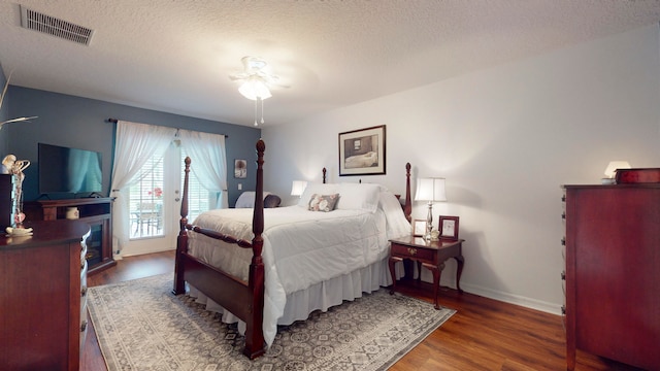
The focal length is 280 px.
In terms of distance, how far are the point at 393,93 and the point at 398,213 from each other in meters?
1.64

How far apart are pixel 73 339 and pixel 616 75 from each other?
13.4 ft

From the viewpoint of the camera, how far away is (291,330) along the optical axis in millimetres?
2213

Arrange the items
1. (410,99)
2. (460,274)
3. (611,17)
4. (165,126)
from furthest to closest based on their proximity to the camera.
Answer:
1. (165,126)
2. (410,99)
3. (460,274)
4. (611,17)

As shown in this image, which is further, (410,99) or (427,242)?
(410,99)

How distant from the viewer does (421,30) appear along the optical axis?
2246mm

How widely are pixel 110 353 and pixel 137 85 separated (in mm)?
3040

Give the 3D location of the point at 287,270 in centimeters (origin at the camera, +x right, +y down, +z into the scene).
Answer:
(-33, 65, 212)

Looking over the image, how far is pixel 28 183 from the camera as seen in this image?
3.60 metres

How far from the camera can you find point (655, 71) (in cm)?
216

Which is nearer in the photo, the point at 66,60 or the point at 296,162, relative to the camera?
the point at 66,60

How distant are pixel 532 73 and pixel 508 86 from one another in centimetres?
21

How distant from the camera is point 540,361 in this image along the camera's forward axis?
185 centimetres

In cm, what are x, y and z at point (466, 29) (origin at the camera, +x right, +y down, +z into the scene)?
(110, -125, 223)

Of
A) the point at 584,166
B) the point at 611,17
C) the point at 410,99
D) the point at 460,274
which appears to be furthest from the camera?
the point at 410,99

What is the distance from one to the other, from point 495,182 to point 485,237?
0.60 metres

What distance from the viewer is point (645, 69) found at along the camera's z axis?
2.21 metres

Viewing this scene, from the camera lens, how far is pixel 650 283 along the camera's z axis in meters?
1.50

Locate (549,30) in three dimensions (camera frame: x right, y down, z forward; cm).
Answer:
(177, -125, 224)

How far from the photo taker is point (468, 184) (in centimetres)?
311

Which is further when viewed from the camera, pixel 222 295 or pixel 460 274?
pixel 460 274

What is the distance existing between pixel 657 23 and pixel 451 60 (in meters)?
1.47

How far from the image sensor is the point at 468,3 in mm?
1913
